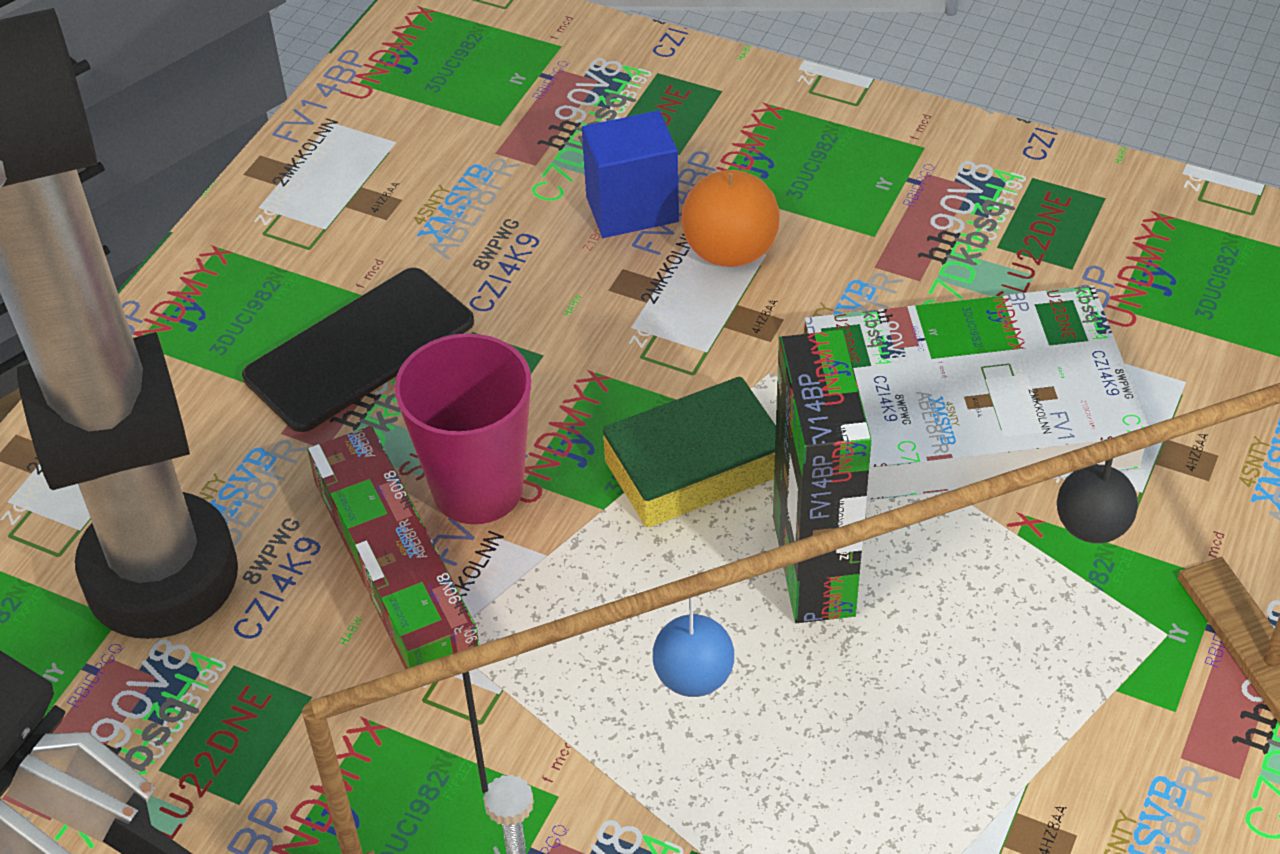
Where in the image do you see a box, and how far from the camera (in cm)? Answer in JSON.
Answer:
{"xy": [391, 549], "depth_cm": 125.6}

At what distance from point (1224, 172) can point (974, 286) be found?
5.208 ft

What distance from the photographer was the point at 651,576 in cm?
128.2

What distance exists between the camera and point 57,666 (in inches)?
49.28

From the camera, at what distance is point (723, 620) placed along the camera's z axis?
125.9 centimetres

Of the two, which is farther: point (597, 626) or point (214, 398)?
point (214, 398)

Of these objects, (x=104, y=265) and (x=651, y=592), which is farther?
(x=104, y=265)

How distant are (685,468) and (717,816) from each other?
0.775 ft

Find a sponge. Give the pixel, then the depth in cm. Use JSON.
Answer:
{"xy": [692, 451], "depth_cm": 130.5}

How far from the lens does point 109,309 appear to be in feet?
3.50

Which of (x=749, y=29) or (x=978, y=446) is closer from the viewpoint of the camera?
(x=978, y=446)

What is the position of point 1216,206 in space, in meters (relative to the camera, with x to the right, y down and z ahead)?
(0.424, -0.162, 1.491)

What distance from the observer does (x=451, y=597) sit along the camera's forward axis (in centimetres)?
123.0

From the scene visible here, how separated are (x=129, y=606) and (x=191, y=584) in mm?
39

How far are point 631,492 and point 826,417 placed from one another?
0.21 meters

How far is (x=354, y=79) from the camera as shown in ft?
5.30

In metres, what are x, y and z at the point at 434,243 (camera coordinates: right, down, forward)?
(-0.151, -0.135, 1.489)

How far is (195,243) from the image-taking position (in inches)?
58.91

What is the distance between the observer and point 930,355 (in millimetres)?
1354
